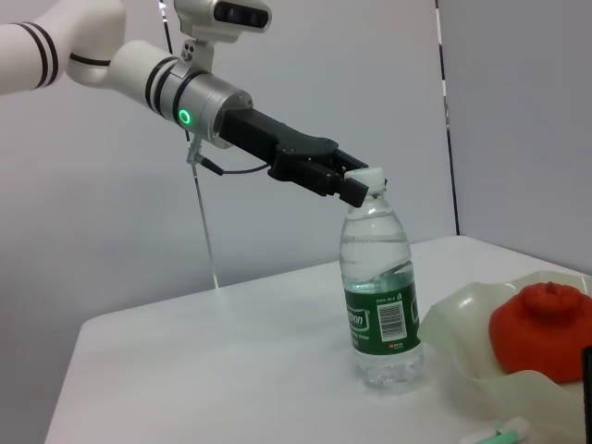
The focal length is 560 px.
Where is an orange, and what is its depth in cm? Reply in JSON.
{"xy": [541, 327], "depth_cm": 44.3}
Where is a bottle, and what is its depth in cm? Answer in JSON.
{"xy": [381, 288], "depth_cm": 44.6}
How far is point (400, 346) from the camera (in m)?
0.453
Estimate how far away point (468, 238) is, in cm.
89.8
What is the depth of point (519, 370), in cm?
44.8
